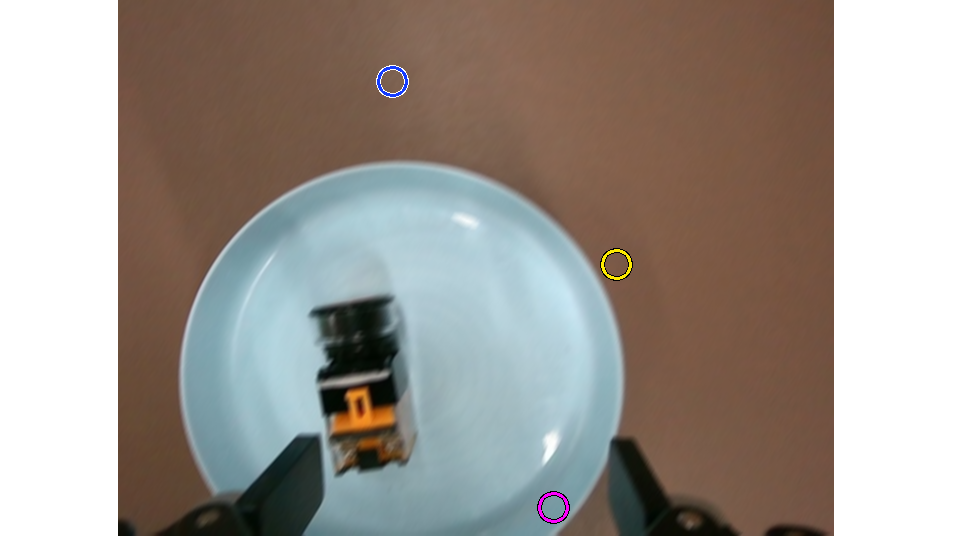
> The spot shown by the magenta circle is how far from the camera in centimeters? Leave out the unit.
21.4
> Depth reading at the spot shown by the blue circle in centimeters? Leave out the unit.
21.8
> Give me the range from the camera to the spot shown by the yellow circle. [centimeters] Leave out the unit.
22.4
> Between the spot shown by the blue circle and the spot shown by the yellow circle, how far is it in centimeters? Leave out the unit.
13.0
